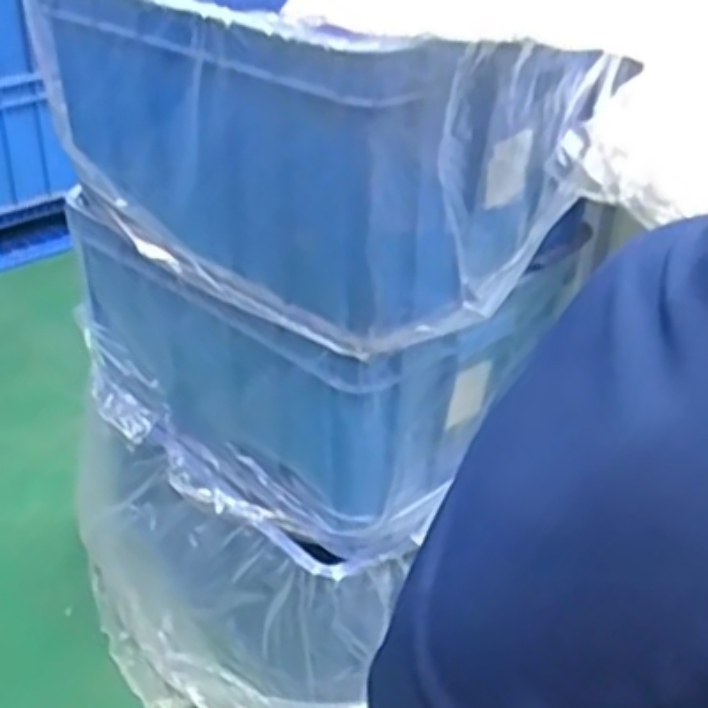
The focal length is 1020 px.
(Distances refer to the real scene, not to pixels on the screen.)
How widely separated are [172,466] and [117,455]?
0.496 feet

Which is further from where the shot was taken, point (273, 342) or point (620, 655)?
point (273, 342)

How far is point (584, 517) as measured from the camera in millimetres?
336

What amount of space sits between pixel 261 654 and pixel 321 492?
0.859 feet

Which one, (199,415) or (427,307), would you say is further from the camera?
(199,415)

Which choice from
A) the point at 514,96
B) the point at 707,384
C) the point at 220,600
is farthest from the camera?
the point at 220,600

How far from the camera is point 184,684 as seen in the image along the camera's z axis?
143.6 cm

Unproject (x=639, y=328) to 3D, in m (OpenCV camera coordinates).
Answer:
(0.105, -0.009, 0.388)

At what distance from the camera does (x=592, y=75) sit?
1167 millimetres

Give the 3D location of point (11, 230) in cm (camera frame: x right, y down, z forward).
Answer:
(-90.1, -32.4, 264.9)

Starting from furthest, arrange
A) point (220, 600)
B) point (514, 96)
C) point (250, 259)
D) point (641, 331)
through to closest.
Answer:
point (220, 600)
point (250, 259)
point (514, 96)
point (641, 331)

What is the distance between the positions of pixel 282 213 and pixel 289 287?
0.092m

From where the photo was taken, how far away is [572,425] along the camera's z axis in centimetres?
37.9

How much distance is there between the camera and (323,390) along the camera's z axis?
117.0 cm

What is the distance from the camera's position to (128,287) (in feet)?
4.631

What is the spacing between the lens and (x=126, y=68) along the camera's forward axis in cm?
118.7

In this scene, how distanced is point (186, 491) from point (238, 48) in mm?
611

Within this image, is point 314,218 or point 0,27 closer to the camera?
point 314,218

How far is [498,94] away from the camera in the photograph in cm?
104.8

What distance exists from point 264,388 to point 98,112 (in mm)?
395

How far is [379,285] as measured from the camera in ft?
3.481

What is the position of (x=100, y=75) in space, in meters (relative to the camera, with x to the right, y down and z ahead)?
(-0.303, -0.330, 1.225)

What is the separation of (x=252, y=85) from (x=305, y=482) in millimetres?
493
